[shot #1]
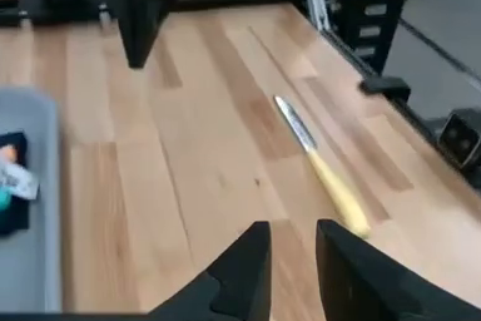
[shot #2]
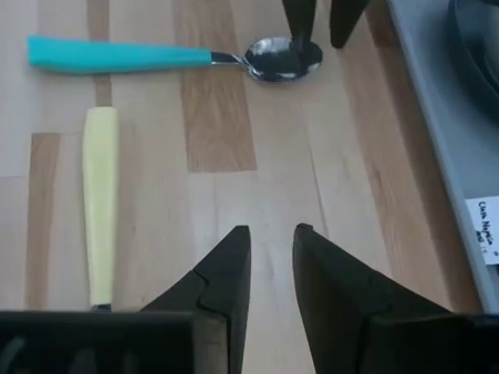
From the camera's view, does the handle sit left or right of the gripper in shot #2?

left

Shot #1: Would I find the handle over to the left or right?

right

